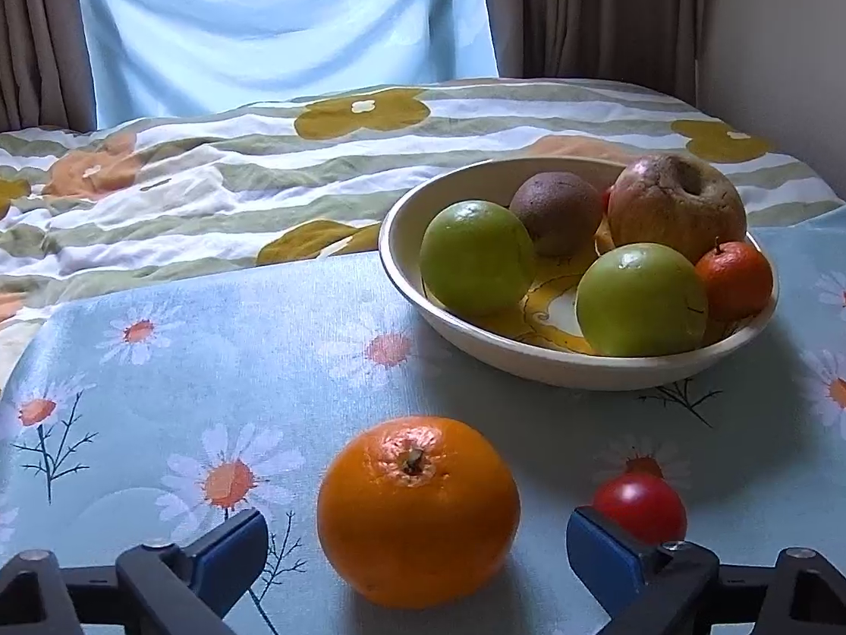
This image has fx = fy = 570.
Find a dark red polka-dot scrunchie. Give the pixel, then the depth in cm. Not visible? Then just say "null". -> null
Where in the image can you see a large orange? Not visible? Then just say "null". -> (x=419, y=509)
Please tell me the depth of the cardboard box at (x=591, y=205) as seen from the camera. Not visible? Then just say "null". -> null
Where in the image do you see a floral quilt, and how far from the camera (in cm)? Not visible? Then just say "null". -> (x=124, y=190), 94.3 cm
